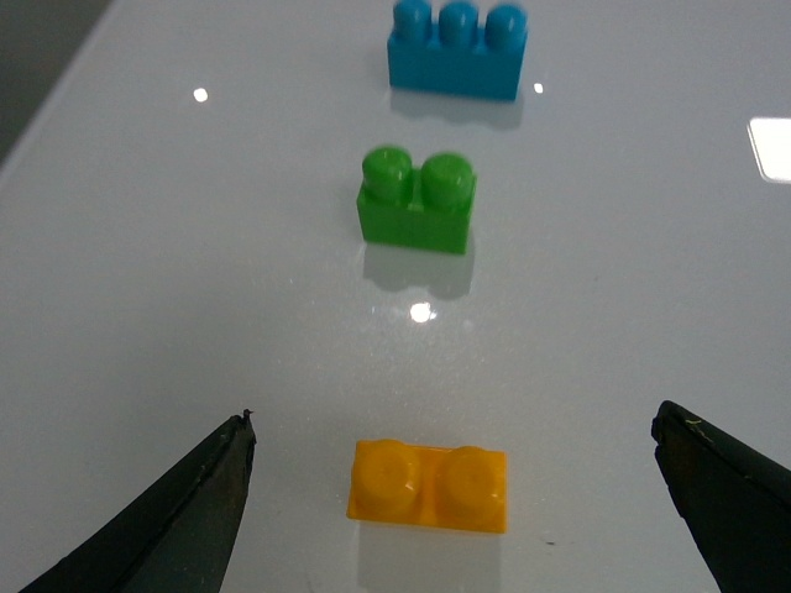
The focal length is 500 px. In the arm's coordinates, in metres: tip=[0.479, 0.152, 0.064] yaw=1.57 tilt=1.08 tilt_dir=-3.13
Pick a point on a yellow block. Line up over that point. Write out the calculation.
Yellow block: at (429, 488)
Going straight down, the gripper lands at: (422, 500)
Offset right in the image: about 0.003 m
Offset up in the image: about 0.004 m
Image right, in the arm's axes = (cos(yaw), sin(yaw)) = (cos(1.57), sin(1.57)) = (0.001, 1.000)
Image up, in the arm's axes = (-sin(yaw), cos(yaw)) = (-1.000, 0.001)
Move = offset right * image right + offset up * image up = 0.003 * (0.001, 1.000) + 0.004 * (-1.000, 0.001) = (-0.004, 0.003) m
New position = tip + move = (0.479, 0.152) + (-0.004, 0.003) = (0.475, 0.155) m
Length of the move = sqrt((-0.004)^2 + 0.003^2) = 0.005 m
Lined up to begin with (within 0.02 m)? 0.005 < 0.02, so yes
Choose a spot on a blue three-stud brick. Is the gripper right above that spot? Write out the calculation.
Blue three-stud brick: at (457, 51)
Going straight down, the gripper lands at: (422, 500)
Offset right in the image: about 0.031 m
Offset up in the image: about 0.291 m
Image right, in the arm's axes = (cos(yaw), sin(yaw)) = (cos(1.57), sin(1.57)) = (0.001, 1.000)
Image up, in the arm's axes = (-sin(yaw), cos(yaw)) = (-1.000, 0.001)
Move = offset right * image right + offset up * image up = 0.031 * (0.001, 1.000) + 0.291 * (-1.000, 0.001) = (-0.291, 0.031) m
New position = tip + move = (0.479, 0.152) + (-0.291, 0.031) = (0.188, 0.183) m
Length of the move = sqrt((-0.291)^2 + 0.031^2) = 0.293 m
Lined up (within 0.02 m)? 0.293 >= 0.02, so no
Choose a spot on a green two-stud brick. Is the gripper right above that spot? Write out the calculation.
Green two-stud brick: at (417, 201)
Going straight down, the gripper lands at: (422, 500)
Offset right in the image: about 0.000 m
Offset up in the image: about 0.155 m
Image right, in the arm's axes = (cos(yaw), sin(yaw)) = (cos(1.57), sin(1.57)) = (0.001, 1.000)
Image up, in the arm's axes = (-sin(yaw), cos(yaw)) = (-1.000, 0.001)
Move = offset right * image right + offset up * image up = 0.000 * (0.001, 1.000) + 0.155 * (-1.000, 0.001) = (-0.155, 0.000) m
New position = tip + move = (0.479, 0.152) + (-0.155, 0.000) = (0.324, 0.152) m
Length of the move = sqrt((-0.155)^2 + 0.000^2) = 0.155 m
Lined up (within 0.02 m)? 0.155 >= 0.02, so no
